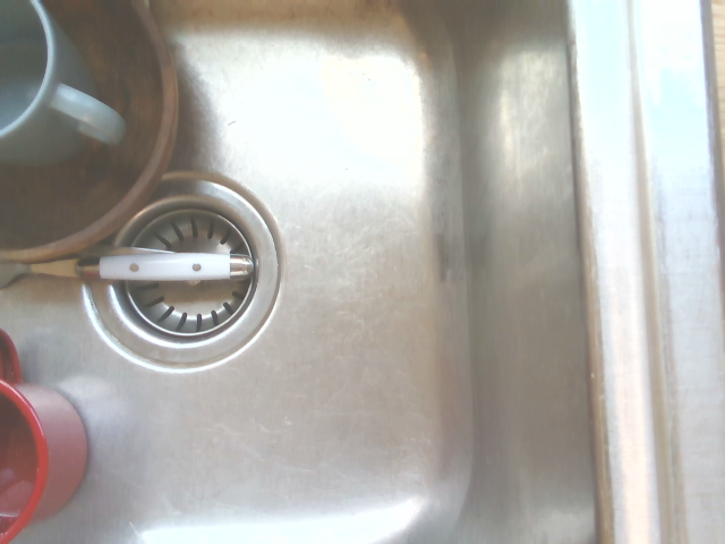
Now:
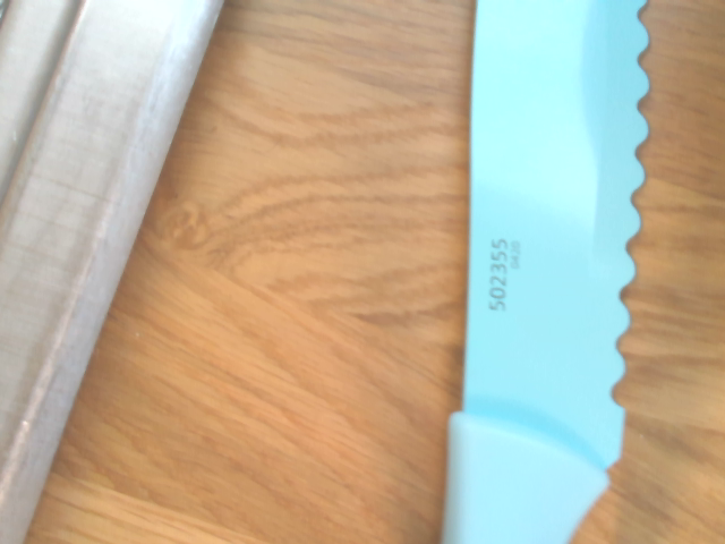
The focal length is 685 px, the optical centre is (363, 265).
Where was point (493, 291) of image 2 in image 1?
out of view
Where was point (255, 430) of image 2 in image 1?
out of view
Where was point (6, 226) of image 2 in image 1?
out of view
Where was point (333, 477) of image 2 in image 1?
out of view
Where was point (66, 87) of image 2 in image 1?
[678, 476]
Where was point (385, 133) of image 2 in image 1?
out of view
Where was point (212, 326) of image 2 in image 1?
out of view
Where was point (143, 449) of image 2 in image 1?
out of view
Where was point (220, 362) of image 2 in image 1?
out of view
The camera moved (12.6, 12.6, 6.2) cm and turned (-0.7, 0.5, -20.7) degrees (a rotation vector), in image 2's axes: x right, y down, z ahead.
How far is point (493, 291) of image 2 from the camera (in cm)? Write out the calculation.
Same point in image 1: out of view, so can't triangulate
Depth by eye ~ 15.7 cm
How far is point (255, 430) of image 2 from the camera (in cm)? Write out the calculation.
Same point in image 1: out of view, so can't triangulate
Depth by eye ~ 16.4 cm
